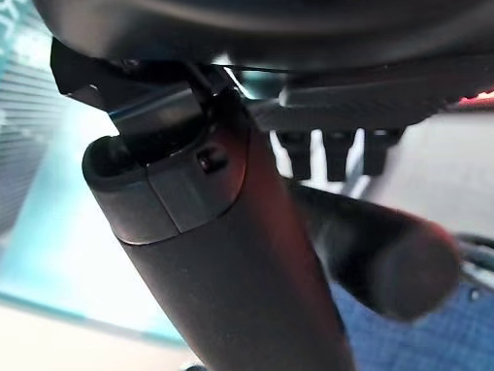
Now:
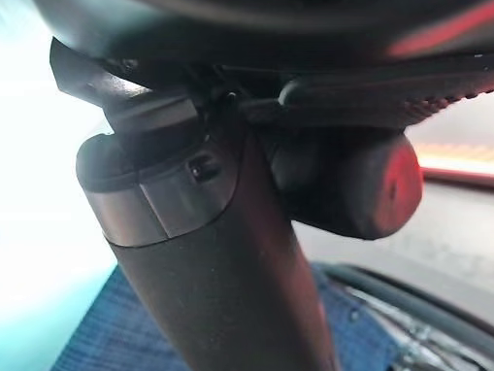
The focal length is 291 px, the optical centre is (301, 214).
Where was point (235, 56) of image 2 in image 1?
on the gripper
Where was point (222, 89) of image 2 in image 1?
on the gripper
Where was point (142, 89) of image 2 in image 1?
moved
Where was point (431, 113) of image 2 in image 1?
on the gripper
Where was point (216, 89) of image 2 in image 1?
on the gripper
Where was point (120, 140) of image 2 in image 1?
on the gripper
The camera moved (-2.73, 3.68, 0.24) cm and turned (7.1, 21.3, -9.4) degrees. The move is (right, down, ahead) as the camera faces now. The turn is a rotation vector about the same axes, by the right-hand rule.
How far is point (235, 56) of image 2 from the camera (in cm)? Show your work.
In image 1: it moves with the camera, so can't triangulate
Depth ≈ 4.7 cm
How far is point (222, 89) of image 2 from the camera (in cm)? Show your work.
In image 1: it moves with the camera, so can't triangulate
Depth ≈ 5.8 cm
